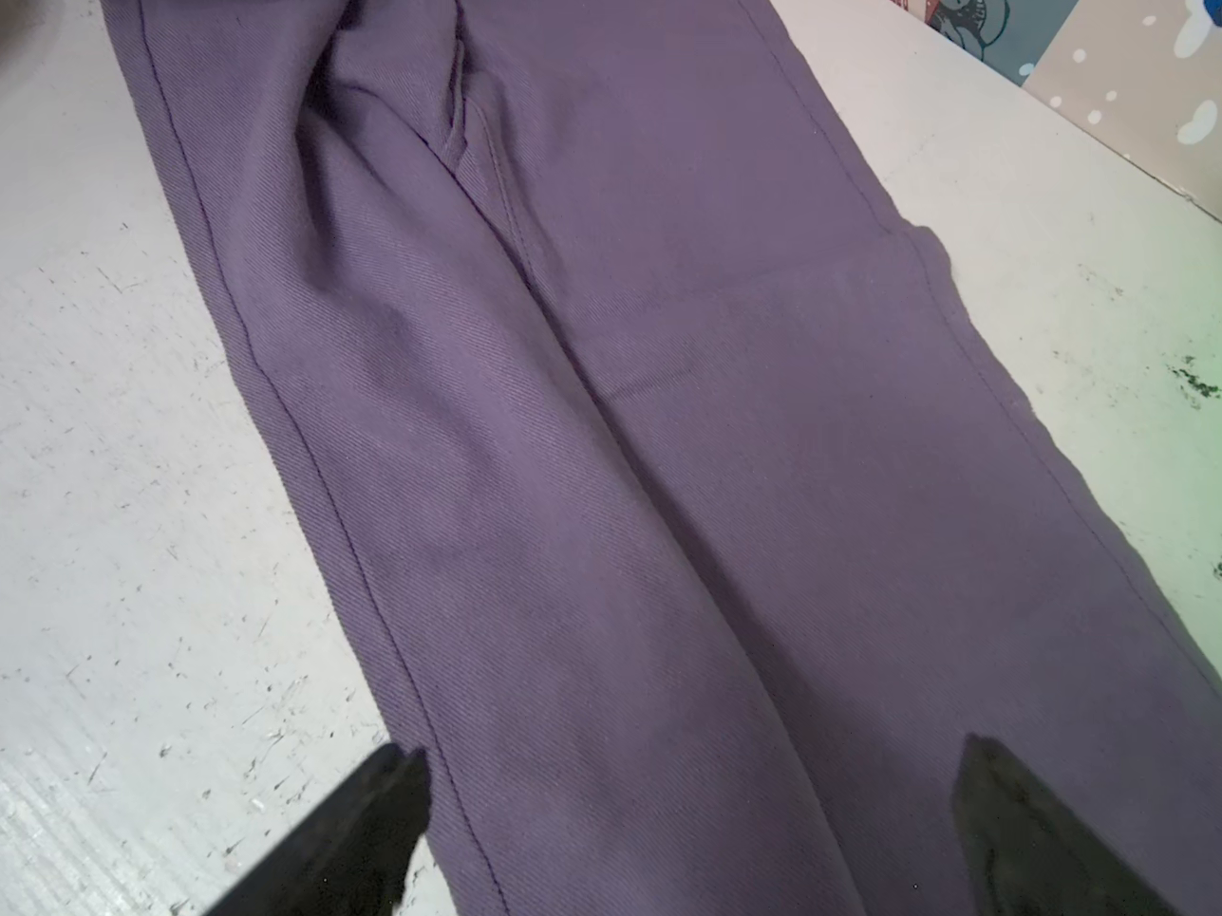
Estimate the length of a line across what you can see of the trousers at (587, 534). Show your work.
Physical size ≈ 32.6 cm
Edges: (366, 679), (956, 295)
Size in the image = √((956 - 366)² + (679 - 295)²) = 704 px
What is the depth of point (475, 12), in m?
0.383
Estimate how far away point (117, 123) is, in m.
0.306
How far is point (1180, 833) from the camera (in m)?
0.251
